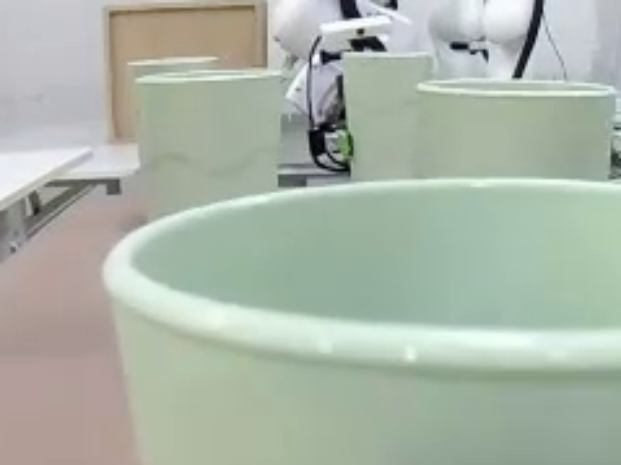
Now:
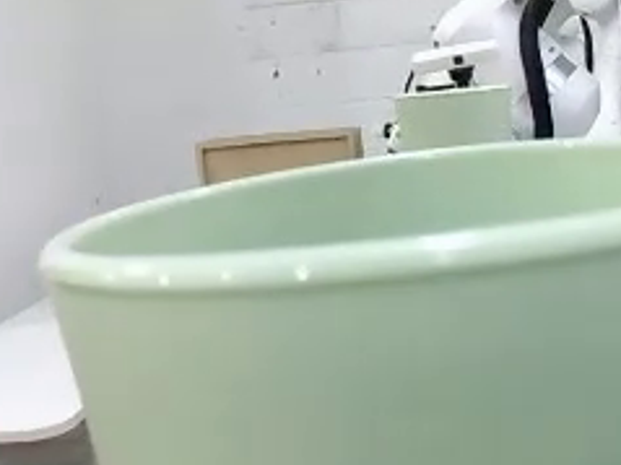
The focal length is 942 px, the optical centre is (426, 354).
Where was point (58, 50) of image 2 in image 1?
out of view
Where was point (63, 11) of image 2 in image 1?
out of view
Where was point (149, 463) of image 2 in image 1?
on the gripper
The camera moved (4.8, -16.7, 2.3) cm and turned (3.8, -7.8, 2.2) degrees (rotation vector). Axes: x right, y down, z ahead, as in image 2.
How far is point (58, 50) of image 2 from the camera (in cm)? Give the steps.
Match in image 1: out of view, so can't triangulate
Depth by eye ≈ 304.1 cm
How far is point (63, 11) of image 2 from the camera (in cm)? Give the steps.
Match in image 1: out of view, so can't triangulate
Depth by eye ≈ 312.1 cm
